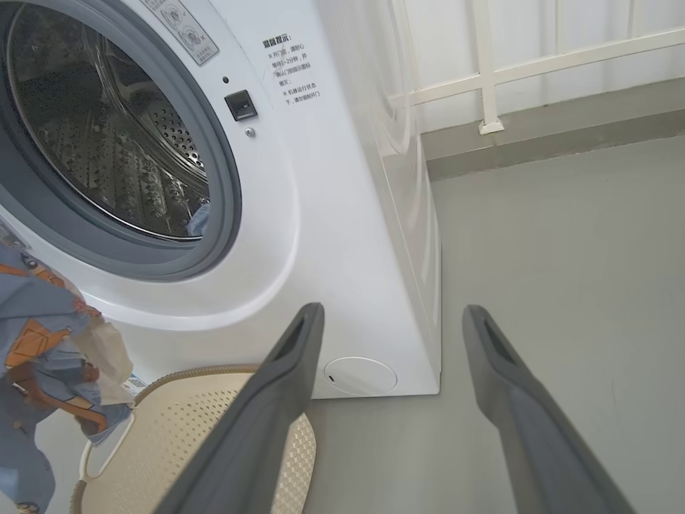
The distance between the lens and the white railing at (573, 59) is 85.0 cm.
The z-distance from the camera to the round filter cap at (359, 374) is 51.3 cm.
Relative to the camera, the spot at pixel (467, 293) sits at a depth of 66.5 cm.
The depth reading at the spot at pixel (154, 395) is 57.6 cm.
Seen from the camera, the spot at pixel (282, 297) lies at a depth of 42.8 cm.
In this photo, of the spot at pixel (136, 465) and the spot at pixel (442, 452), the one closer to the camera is the spot at pixel (442, 452).
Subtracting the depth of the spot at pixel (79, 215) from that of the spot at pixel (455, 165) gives 46.2 cm.
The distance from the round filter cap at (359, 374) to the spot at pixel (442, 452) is 15.3 cm.
